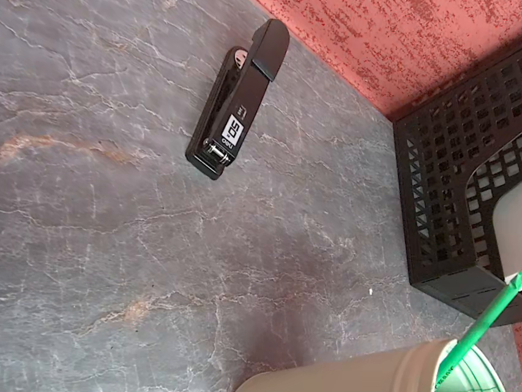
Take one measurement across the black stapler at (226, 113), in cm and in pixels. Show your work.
True size ≈ 14.7 cm
Edges: (199, 170), (273, 19)
Apparent size = √((273 − 199)² + (170 − 19)²) = 168 px
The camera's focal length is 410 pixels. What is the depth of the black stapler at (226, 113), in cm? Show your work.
Distance = focal length × true size ÷ apparent size = 410 × 14.7 ÷ 168 = 35.9 cm
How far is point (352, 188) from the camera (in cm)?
49.9
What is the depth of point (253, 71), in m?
0.346
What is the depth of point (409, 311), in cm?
50.9
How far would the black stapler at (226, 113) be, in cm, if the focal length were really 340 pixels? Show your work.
Distance = focal length × true size ÷ apparent size = 340 × 14.7 ÷ 168 = 29.8 cm
